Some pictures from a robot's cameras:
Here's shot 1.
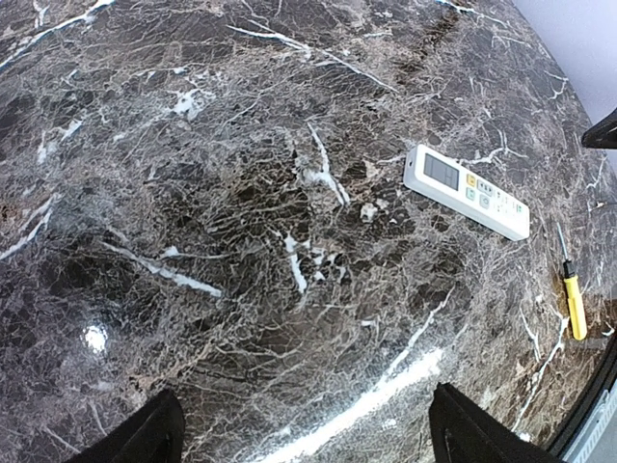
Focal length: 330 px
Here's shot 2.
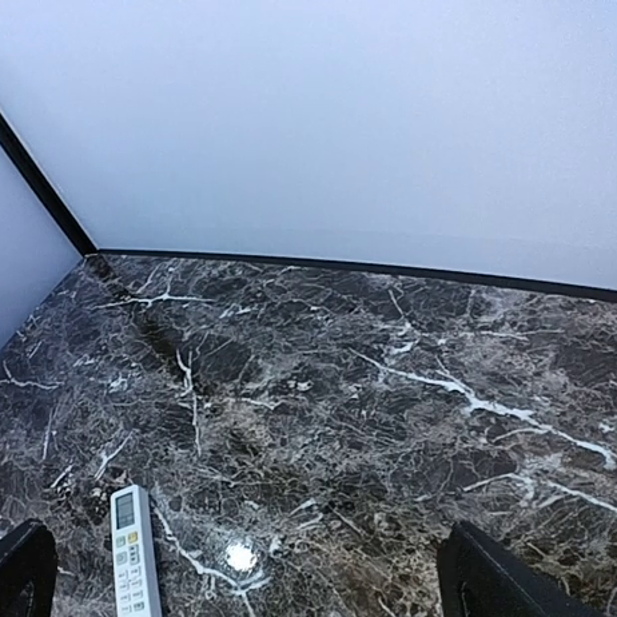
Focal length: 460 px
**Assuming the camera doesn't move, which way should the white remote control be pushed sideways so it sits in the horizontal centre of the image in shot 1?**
left

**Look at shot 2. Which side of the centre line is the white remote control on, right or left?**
left

